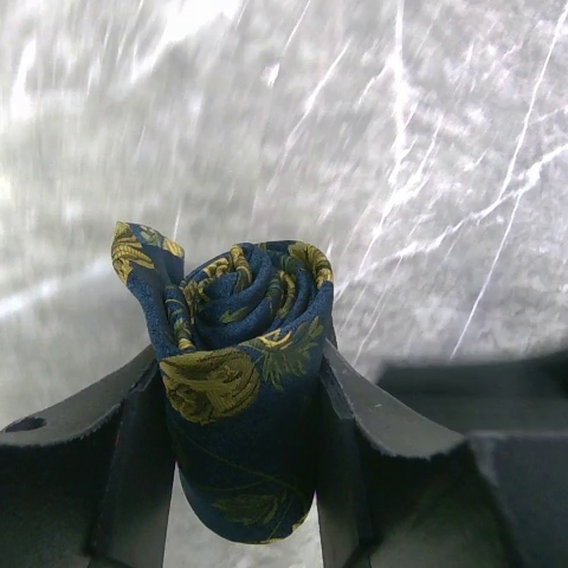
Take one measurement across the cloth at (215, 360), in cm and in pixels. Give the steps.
Actual span ≈ 7.7 cm
Opposite edges: (199, 517), (227, 252)
Span in the image = √((227 - 199)² + (517 - 252)²) = 266 px
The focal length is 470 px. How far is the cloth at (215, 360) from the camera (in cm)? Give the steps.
Depth = focal length × actual span / span in the image = 470 × 7.7 / 266 = 13.6 cm
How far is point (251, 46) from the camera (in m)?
0.229
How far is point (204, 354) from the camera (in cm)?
10.0
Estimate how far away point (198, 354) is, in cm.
10.0
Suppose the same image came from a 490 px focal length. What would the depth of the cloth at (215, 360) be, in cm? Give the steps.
Depth = focal length × actual span / span in the image = 490 × 7.7 / 266 = 14.2 cm
